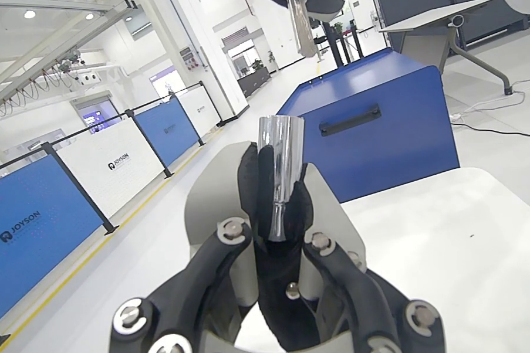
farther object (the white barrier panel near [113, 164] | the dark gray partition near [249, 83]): the dark gray partition
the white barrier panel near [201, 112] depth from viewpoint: 597.6 centimetres
